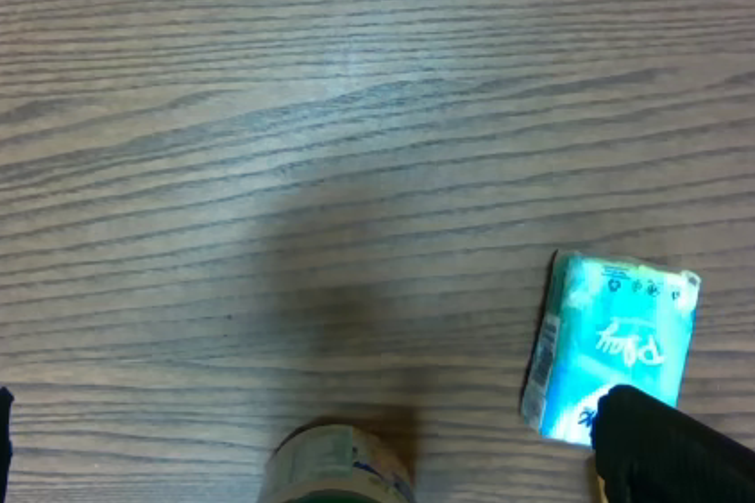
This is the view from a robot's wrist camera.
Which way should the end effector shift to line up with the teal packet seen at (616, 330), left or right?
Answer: Right.
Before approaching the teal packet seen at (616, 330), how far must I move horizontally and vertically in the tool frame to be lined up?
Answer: Right: 11.4 centimetres, then down: 6.7 centimetres.
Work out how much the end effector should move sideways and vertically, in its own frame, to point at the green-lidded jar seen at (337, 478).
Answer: Right: 0.6 centimetres, then down: 9.9 centimetres.
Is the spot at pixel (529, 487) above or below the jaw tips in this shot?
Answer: Below.
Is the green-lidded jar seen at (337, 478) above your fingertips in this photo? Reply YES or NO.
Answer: NO.
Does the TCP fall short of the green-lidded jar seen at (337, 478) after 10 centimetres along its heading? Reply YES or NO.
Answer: NO.
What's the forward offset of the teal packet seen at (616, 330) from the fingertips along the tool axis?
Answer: 11.1 centimetres.
